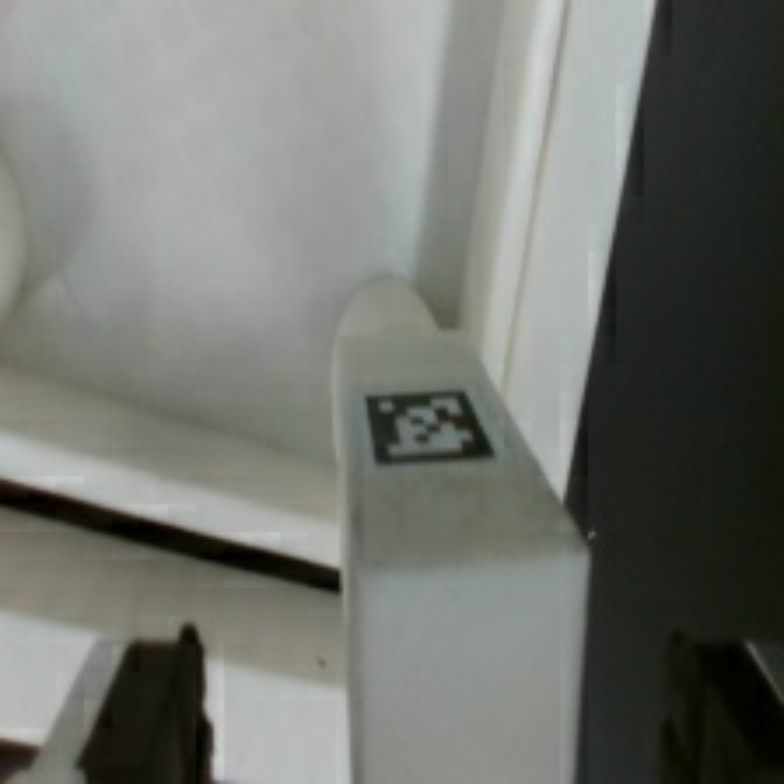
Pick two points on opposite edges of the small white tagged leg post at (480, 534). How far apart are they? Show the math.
Real size: about 3.0 cm
Edges: (345, 540), (576, 531)
Size in the image = sqrt((576 - 345)^2 + (540 - 531)^2) = 231 px
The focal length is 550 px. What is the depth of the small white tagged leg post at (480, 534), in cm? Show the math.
Depth = focal length * real size / size in the image = 550 * 3.0 / 231 = 7.1 cm
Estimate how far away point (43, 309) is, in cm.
14.7
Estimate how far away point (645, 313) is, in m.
0.175
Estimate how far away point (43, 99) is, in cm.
13.9
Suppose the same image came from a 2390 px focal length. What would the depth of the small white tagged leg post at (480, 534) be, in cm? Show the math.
Depth = focal length * real size / size in the image = 2390 * 3.0 / 231 = 31.0 cm
